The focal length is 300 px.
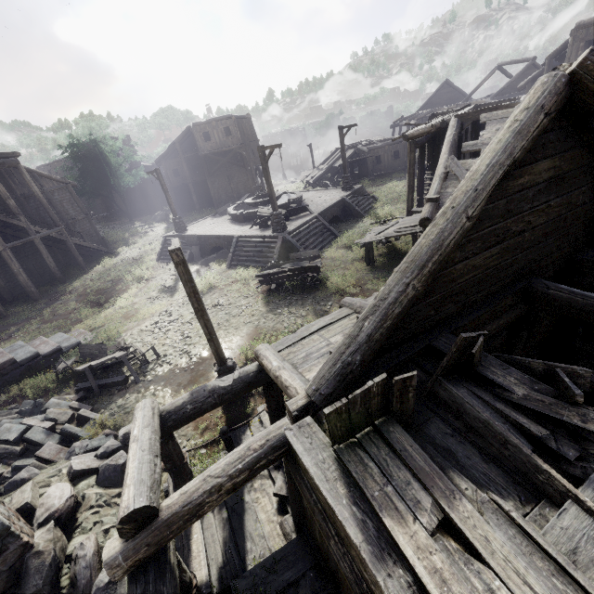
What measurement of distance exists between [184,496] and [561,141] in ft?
23.1

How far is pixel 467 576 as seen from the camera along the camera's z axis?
7.09 feet

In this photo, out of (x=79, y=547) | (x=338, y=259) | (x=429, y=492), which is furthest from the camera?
(x=338, y=259)

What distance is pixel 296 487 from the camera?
4.54 metres

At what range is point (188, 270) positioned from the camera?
7148 millimetres

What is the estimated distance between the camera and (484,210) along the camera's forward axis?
423 centimetres

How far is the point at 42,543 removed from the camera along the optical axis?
17.6 feet

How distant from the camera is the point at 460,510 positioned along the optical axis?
2.49m

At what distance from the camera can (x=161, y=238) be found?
1186 inches

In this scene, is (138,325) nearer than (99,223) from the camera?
Yes

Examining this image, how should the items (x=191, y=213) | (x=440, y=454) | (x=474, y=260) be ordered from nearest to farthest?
(x=440, y=454), (x=474, y=260), (x=191, y=213)

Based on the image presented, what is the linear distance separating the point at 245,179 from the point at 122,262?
1894 cm

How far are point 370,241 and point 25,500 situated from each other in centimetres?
1405

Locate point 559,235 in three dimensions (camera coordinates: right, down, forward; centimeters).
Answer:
(471, -111, 533)

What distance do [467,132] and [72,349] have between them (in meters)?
22.7

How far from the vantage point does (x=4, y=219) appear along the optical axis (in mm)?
20094

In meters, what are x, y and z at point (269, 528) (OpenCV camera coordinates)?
(-0.52, 4.38, 5.62)

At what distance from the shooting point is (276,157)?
73.2 meters

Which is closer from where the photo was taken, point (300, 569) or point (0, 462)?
point (300, 569)

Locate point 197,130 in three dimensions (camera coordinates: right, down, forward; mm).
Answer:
(-10855, -18125, 32312)

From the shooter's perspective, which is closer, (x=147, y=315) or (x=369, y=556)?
(x=369, y=556)

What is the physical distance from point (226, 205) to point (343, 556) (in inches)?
1075

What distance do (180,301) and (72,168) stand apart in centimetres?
3194
